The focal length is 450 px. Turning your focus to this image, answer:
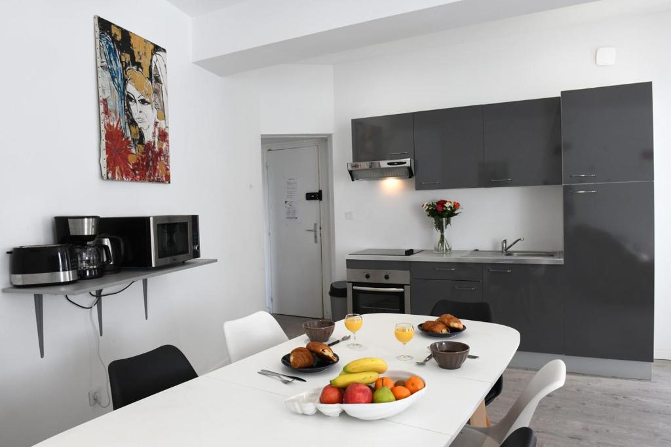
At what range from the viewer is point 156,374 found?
1.78m

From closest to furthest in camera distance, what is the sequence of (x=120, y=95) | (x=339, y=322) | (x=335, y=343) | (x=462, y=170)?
(x=335, y=343)
(x=339, y=322)
(x=120, y=95)
(x=462, y=170)

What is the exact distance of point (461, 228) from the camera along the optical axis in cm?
438

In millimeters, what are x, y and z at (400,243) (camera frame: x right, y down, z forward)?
(670, 202, 4676)

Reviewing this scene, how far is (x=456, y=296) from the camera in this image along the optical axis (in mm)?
3902

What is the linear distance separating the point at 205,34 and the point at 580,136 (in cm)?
300

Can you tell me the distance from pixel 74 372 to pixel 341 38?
2680 millimetres

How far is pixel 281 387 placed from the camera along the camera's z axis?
1.53 m

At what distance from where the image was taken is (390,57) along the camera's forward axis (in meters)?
4.65

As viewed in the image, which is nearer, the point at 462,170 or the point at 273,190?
the point at 462,170

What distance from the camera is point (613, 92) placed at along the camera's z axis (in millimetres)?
3383

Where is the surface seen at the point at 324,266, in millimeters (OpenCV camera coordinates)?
(-128, 511, 5375)

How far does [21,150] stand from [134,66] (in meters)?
1.01

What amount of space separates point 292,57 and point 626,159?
264 cm

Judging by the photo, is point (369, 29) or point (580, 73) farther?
point (580, 73)

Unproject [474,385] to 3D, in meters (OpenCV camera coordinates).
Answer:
(0.45, 0.53, 1.48)

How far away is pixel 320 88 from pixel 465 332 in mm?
3525

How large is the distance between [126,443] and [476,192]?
12.2 ft

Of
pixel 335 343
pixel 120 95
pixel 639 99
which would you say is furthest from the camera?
pixel 639 99

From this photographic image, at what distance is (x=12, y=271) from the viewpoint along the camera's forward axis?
2.08 metres

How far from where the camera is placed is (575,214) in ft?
11.5

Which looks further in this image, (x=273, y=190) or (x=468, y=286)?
(x=273, y=190)

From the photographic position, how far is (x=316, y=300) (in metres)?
5.43
